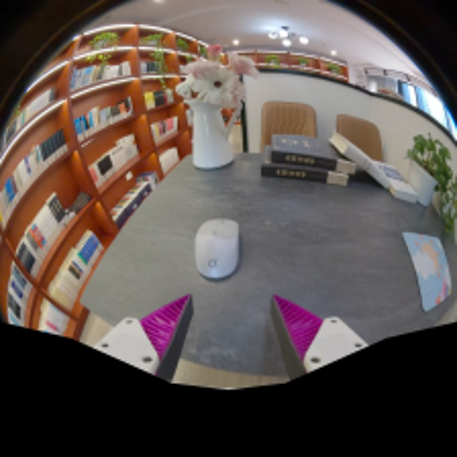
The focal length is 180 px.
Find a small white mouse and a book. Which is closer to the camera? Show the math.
Small white mouse: pixel (217, 239), depth ≈ 24.9 cm
Book: pixel (296, 149), depth ≈ 40.3 cm
Compare the depths: 24.9 < 40.3
Closer to the camera: small white mouse
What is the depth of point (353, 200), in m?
0.341
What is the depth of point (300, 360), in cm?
6.3
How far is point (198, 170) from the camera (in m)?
0.501
